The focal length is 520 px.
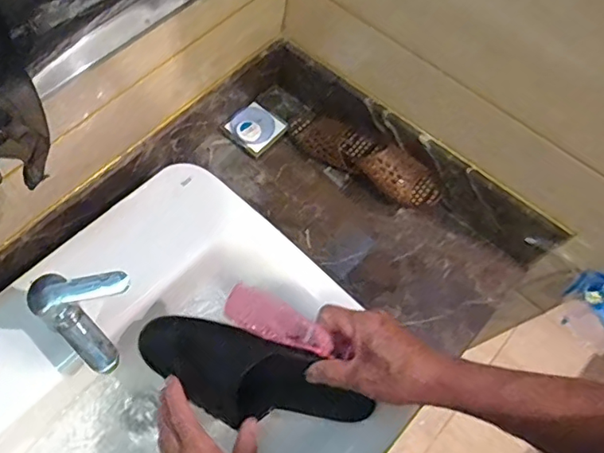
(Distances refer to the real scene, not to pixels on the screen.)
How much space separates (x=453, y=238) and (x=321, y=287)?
28.0 centimetres

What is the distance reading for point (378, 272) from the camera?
0.825 metres

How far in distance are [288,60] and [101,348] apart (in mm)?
614

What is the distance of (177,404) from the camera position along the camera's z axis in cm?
54.9

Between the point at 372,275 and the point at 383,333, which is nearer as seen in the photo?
the point at 383,333

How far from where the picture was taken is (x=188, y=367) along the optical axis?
23.55 inches

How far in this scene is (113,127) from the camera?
0.675 m

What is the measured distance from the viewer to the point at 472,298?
83.3cm

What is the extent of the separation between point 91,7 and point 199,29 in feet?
0.826

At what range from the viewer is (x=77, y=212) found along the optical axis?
2.254 feet

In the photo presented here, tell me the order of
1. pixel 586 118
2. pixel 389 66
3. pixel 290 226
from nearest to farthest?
1. pixel 586 118
2. pixel 389 66
3. pixel 290 226

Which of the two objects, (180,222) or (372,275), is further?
(372,275)

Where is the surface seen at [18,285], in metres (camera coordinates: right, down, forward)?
(-0.355, 0.075, 0.607)

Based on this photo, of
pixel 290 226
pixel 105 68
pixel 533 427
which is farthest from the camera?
pixel 290 226

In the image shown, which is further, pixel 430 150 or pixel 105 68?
pixel 430 150

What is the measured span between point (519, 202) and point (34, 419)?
0.712 meters

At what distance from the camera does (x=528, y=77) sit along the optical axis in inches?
25.93

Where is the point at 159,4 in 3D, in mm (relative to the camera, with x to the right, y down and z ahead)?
(-158, -248, 544)

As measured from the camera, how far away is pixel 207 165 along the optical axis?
867mm

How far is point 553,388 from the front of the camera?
1.637ft

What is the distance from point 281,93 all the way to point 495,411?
654 mm

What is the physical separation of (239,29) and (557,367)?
1293 mm

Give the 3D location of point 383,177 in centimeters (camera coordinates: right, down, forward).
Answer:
(11.6, -7.6, 80.3)
